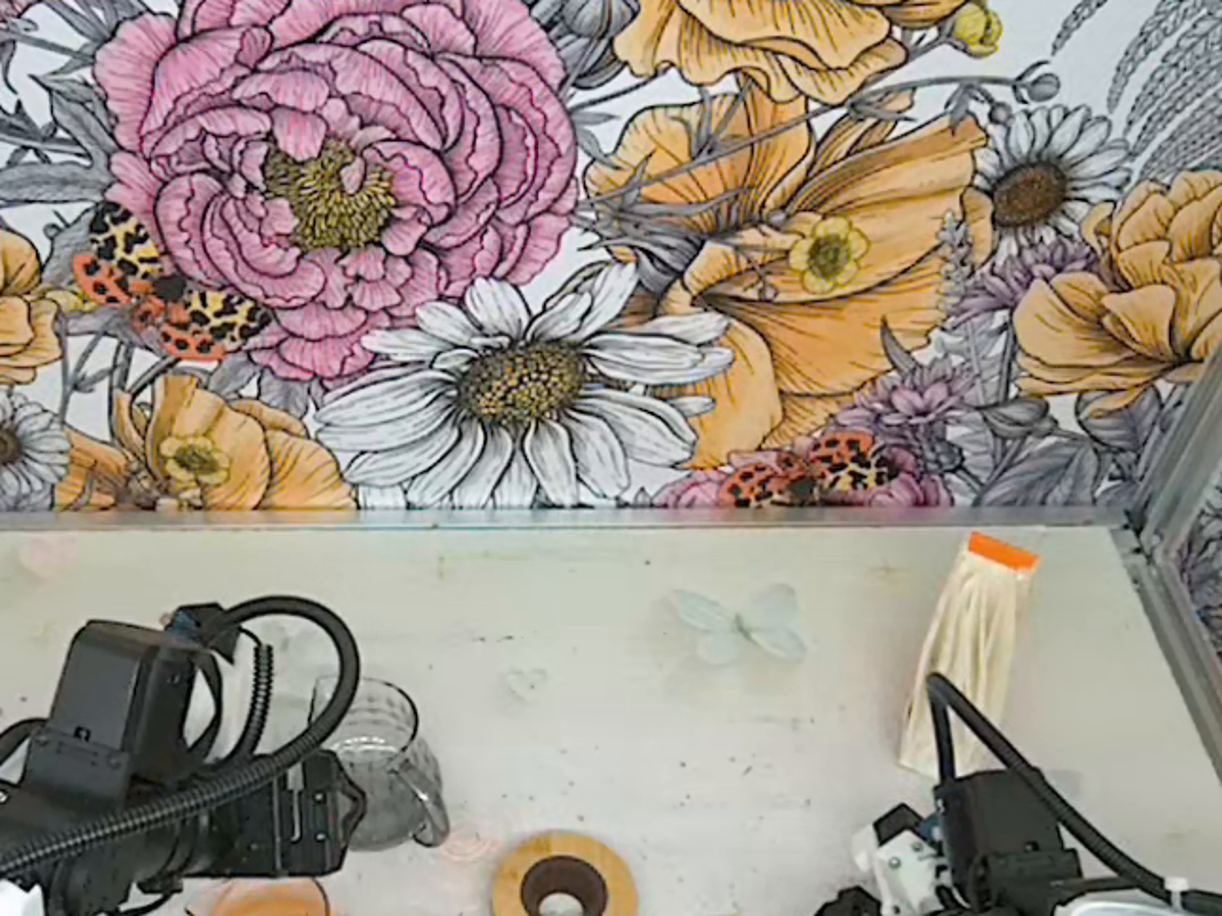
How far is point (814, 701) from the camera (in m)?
1.125
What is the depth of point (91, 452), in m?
1.226
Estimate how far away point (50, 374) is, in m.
1.164
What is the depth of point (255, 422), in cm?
120.4
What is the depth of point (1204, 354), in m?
1.155
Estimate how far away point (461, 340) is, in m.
1.139
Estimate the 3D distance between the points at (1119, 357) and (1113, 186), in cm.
16.5
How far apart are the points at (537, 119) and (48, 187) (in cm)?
35.6
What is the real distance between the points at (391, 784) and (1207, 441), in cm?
75.4
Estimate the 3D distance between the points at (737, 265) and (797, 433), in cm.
18.8
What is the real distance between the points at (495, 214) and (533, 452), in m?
0.232
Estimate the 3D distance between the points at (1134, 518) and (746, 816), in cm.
50.6
